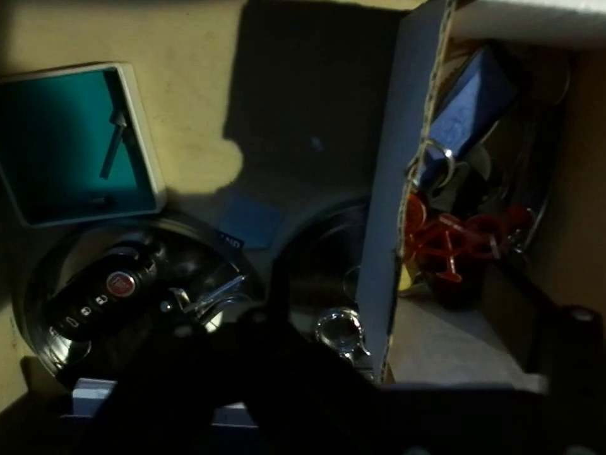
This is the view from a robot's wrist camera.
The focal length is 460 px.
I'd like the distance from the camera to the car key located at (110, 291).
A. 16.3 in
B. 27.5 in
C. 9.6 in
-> C. 9.6 in
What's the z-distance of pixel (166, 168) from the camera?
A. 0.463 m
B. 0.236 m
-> B. 0.236 m
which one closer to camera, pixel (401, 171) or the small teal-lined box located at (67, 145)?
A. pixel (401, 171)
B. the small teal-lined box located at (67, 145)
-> A. pixel (401, 171)
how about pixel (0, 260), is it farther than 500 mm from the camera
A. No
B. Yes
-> A. No
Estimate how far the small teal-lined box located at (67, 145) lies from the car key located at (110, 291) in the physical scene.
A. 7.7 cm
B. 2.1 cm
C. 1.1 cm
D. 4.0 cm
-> A. 7.7 cm
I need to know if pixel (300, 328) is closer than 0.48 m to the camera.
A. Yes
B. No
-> A. Yes
